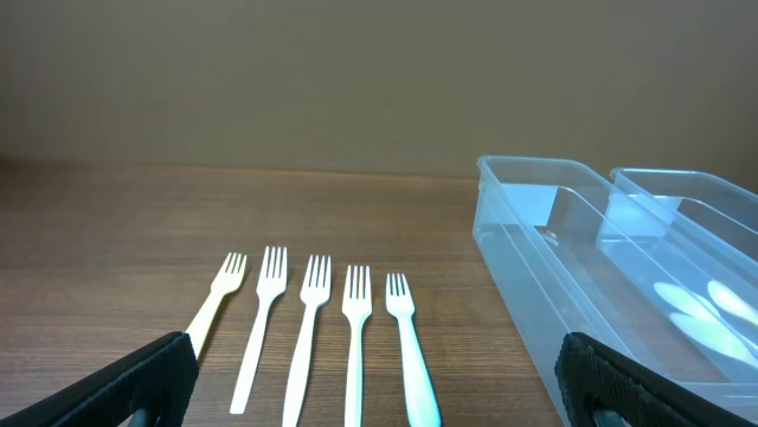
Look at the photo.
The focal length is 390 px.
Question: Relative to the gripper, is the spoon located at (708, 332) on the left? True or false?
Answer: false

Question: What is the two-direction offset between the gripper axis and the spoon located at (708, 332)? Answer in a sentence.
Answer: It's 11.9 inches right and 7.0 inches down in the gripper's frame.

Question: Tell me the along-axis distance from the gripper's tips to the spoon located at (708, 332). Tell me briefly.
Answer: Close to 7.7 inches.

